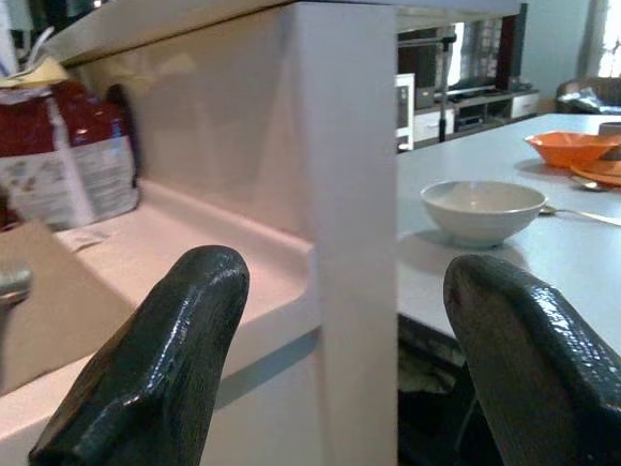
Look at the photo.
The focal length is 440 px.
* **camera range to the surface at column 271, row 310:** 31.9 centimetres.
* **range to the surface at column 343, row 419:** 42.2 centimetres.
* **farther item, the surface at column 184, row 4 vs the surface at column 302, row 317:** The surface at column 302, row 317.
